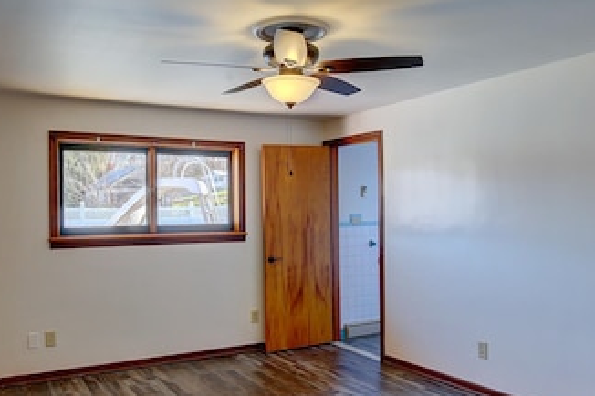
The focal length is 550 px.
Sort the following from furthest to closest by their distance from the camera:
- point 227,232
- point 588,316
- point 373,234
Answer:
point 373,234, point 227,232, point 588,316

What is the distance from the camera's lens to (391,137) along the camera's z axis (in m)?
5.13

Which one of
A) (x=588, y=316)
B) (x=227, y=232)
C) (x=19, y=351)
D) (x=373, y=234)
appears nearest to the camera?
(x=588, y=316)

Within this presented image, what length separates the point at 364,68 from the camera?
2766 millimetres

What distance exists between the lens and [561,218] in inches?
147

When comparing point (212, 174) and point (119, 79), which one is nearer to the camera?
point (119, 79)

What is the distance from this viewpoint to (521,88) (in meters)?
4.00

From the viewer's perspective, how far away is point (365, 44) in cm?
330

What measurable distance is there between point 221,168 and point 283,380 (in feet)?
6.88

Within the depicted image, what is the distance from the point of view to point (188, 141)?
5.09 m

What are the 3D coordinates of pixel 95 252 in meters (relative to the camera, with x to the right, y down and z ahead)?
(-1.72, 0.47, 4.60)

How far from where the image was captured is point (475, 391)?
4228 mm

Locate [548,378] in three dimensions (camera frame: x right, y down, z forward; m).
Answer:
(1.67, 1.22, 3.76)

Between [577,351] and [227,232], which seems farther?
[227,232]

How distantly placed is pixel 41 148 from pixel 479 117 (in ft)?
11.4

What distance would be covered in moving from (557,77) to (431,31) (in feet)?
4.00

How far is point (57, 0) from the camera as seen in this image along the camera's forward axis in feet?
8.08

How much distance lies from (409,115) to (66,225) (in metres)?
3.10

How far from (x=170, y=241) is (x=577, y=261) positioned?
3229 mm

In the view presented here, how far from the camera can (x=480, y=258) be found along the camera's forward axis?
14.0 ft

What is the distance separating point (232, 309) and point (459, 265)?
2.15m

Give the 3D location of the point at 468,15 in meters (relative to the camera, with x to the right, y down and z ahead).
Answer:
(0.83, -0.89, 2.82)

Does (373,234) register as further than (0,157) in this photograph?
Yes
